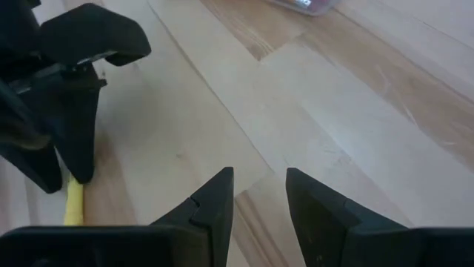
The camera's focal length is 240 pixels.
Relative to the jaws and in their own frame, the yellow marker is 0.131 m left, 0.052 m down and 0.051 m forward.
